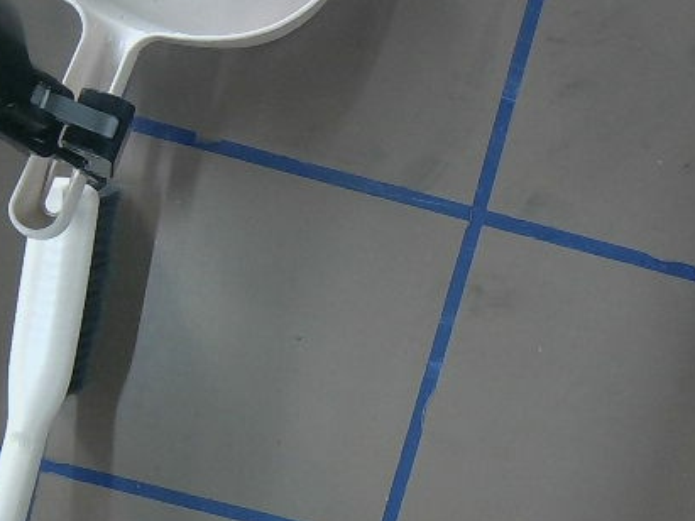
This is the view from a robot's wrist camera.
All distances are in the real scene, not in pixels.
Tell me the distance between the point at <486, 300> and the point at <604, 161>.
11.8 centimetres
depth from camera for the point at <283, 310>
52.6 centimetres
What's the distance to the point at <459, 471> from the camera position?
52.8 centimetres
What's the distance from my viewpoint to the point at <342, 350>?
52.6 centimetres
